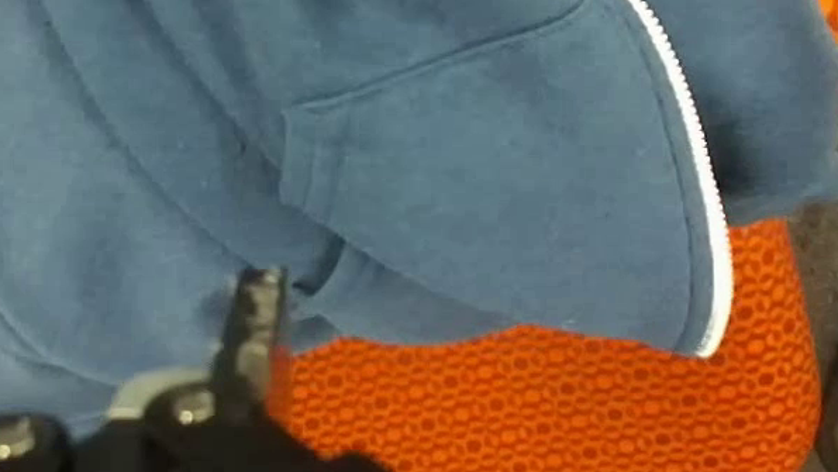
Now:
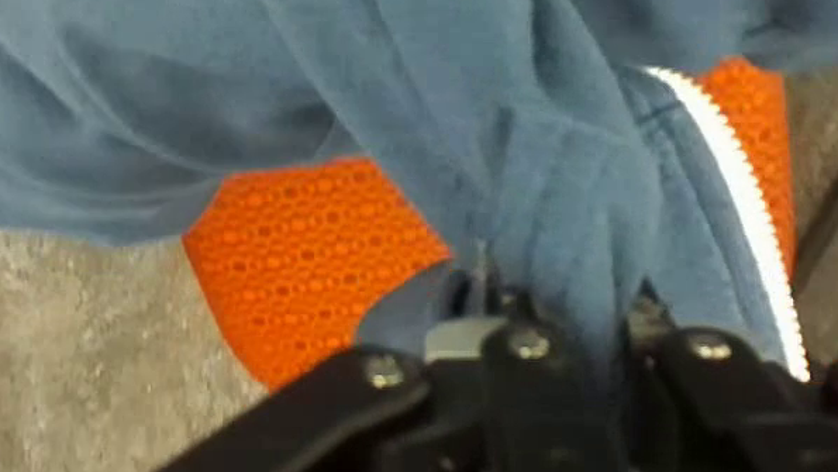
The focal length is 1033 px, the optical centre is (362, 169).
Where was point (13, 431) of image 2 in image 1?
out of view
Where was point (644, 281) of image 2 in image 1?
moved
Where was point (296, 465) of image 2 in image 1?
on the gripper
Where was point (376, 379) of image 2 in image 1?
on the gripper
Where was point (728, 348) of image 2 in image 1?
on the gripper
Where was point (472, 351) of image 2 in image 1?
on the gripper
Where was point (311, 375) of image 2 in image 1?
on the gripper
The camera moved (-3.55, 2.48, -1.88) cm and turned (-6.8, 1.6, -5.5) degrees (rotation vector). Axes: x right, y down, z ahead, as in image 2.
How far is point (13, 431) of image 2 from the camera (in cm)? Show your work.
Match in image 1: out of view, so can't triangulate
Estimated depth ≈ 166.5 cm
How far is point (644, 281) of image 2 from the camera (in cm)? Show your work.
Match in image 1: it moved, so can't triangulate
Estimated depth ≈ 14.9 cm
